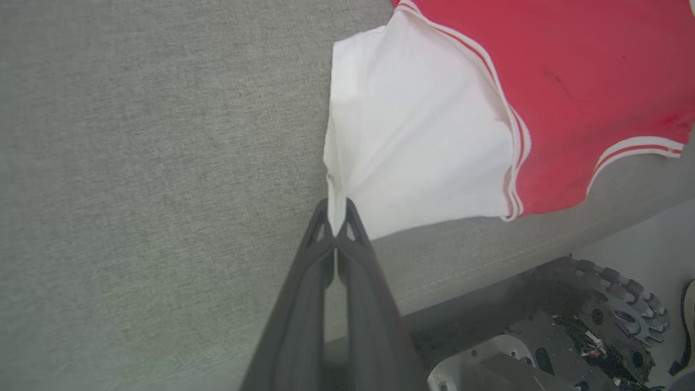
further back: the spot at [459, 71] or the spot at [177, 329]: spot at [459, 71]
estimated depth of the spot at [538, 366] (mm): 340
the spot at [388, 125] → the spot at [538, 366] length (mm): 405
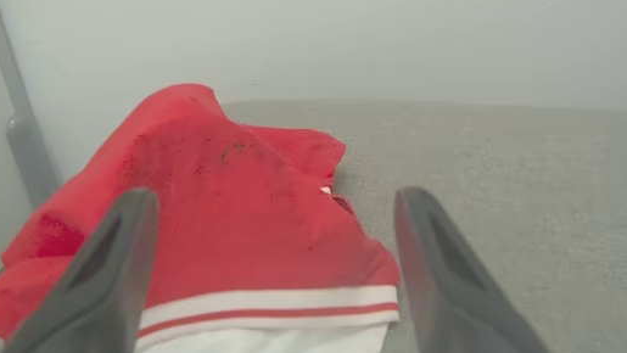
further back: the spot at [298, 352] or the spot at [398, 149]: spot at [398, 149]
estimated depth of the spot at [351, 228] (mm): 258
the spot at [152, 149] → the spot at [513, 178] length (mm): 225
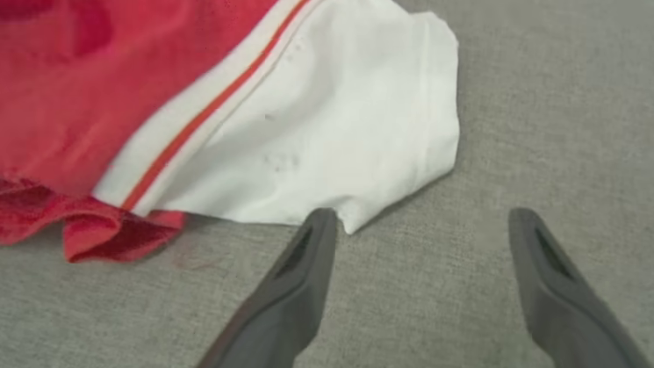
estimated depth of the spot at [219, 98] (mm): 174
the spot at [170, 168] → the white sleeve seen at [331, 131] length (mm): 62
